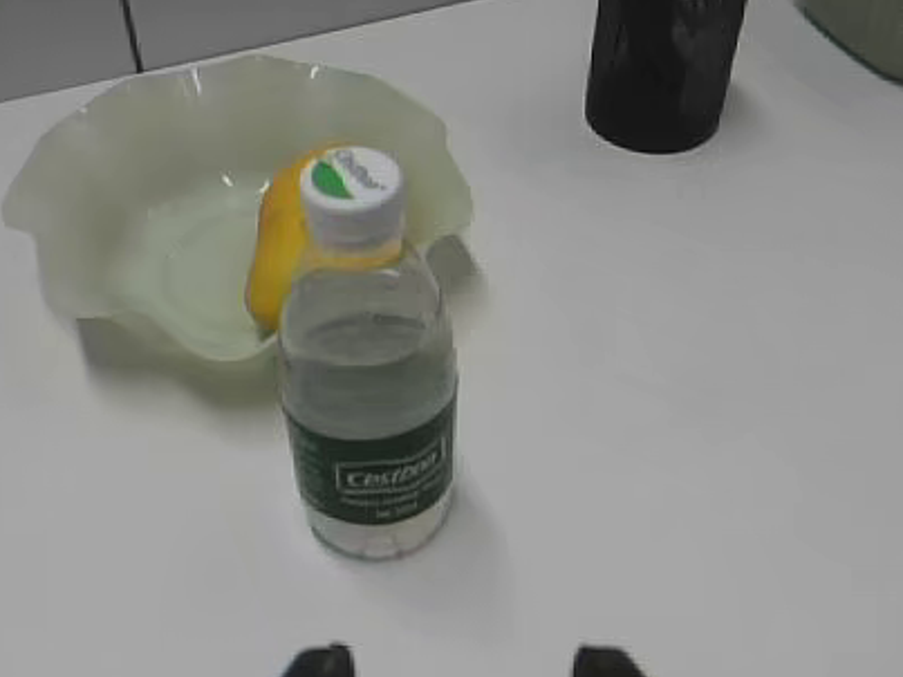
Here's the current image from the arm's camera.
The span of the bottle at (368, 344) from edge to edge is 0.058 m.
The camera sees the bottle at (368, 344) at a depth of 0.353 m.
